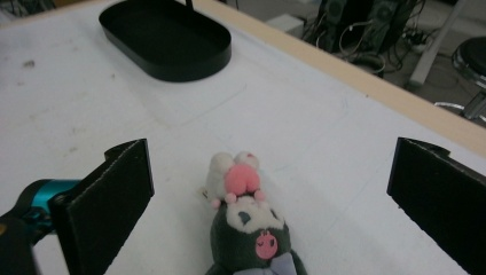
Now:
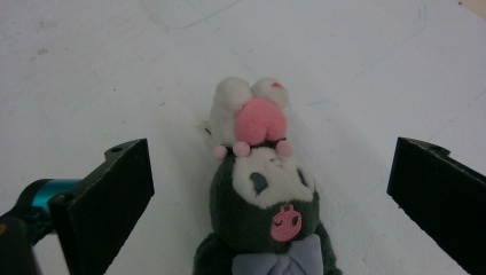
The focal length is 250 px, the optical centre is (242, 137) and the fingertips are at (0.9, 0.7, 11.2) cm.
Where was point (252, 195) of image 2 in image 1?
[241, 225]
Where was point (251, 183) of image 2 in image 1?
[239, 218]
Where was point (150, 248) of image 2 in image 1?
out of view
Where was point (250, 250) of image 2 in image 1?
[243, 267]
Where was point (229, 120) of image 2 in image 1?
[221, 181]
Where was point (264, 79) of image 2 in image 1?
[241, 152]
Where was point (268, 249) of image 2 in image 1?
[256, 265]
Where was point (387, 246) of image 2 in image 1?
[349, 268]
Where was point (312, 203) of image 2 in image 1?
[283, 231]
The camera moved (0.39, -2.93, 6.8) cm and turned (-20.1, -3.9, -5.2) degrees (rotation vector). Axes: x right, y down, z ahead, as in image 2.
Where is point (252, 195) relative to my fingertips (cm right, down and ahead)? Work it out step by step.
Same point in image 1: (241, 225)
Lens distortion: small
Without the rotation = (241, 225) rotated by (20.1, 3.9, 5.2) degrees = (254, 134)
Shift in y = 134 - 195 = -61 px
Pixels from centre = 134 - 137 = -3 px
Depth = (focal length * move down - pixels from centre * move ahead) / shift = (250 * (-2.93) - (-3) * 6.8) / (-61) = (-732.5 - (-20.4)) / (-61) = -712.1 / (-61) = 11.7 cm
Right of the camera = (x - centre x) * depth / focal length = (252 - 242) * 11.7 / 250 = 0.5 cm
Down from the camera = (y - centre y) * depth / focal length = (195 - 137) * 11.7 / 250 = 2.7 cm
From the fingertips = (right, down, depth) - fingertips = (0.5, 2.7, 11.7) - (0.9, 0.7, 11.2) = (-0.4, 2.0, 0.5) cm
Between the fingers? no
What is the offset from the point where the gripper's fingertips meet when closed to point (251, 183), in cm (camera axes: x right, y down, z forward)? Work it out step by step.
Same point in image 1: (239, 218)
Lens distortion: small
Without the rotation = (239, 218) rotated by (20.1, 3.9, 5.2) degrees = (253, 128)
Shift in y = 128 - 183 = -55 px
Pixels from centre = 128 - 137 = -9 px
Depth = (focal length * move down - pixels from centre * move ahead) / shift = (250 * (-2.93) - (-9) * 6.8) / (-55) = (-732.5 - (-61.2)) / (-55) = -671.3 / (-55) = 12.2 cm
Right of the camera = (x - centre x) * depth / focal length = (251 - 242) * 12.2 / 250 = 0.4 cm
Down from the camera = (y - centre y) * depth / focal length = (183 - 137) * 12.2 / 250 = 2.2 cm
From the fingertips = (right, down, depth) - fingertips = (0.4, 2.2, 12.2) - (0.9, 0.7, 11.2) = (-0.5, 1.5, 1.0) cm
Between the fingers? no
